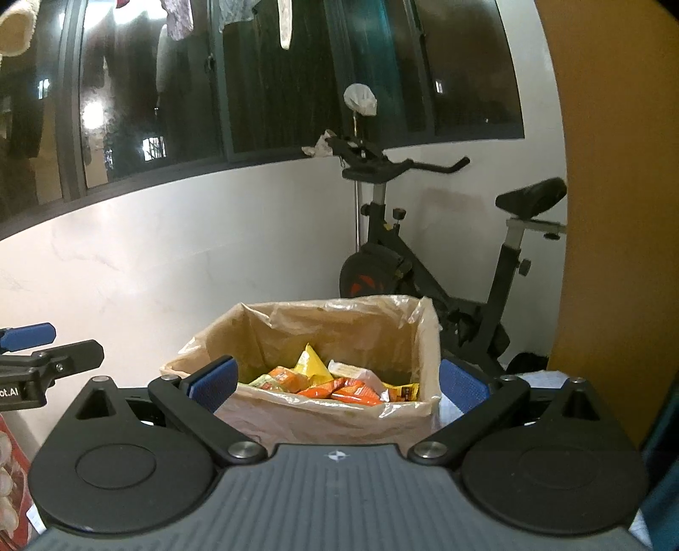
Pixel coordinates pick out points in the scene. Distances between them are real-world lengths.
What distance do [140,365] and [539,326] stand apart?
5.199 ft

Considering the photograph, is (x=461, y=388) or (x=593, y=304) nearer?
(x=461, y=388)

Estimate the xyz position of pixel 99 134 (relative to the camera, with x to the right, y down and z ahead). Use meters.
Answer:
(-0.981, -0.611, 0.935)

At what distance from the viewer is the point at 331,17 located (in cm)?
144.3

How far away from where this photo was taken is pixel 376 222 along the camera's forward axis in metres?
1.253

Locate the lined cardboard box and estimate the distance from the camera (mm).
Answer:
(331, 417), 240 mm

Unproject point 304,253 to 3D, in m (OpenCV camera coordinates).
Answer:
(-0.148, -0.135, 1.499)

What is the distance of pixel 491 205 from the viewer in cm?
112.4

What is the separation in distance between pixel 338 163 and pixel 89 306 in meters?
1.324

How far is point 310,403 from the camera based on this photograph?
248mm

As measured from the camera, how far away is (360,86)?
146.3 centimetres

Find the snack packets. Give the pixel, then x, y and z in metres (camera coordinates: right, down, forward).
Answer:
[339,383], at (0.004, 0.126, 0.378)

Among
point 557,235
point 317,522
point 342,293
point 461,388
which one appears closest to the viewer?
point 317,522

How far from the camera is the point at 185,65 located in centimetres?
109.8

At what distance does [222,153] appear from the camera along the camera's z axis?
129.1 cm

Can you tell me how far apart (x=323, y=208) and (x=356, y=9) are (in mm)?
1328

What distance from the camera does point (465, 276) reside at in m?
1.314

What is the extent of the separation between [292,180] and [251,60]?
2.313 ft

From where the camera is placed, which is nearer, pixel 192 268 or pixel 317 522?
pixel 317 522
